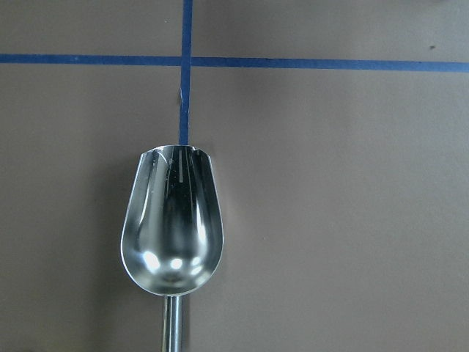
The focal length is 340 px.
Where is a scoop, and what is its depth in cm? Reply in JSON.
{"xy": [171, 242], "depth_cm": 33.3}
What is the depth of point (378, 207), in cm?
36.1
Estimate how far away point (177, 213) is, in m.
0.338
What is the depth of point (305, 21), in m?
0.362
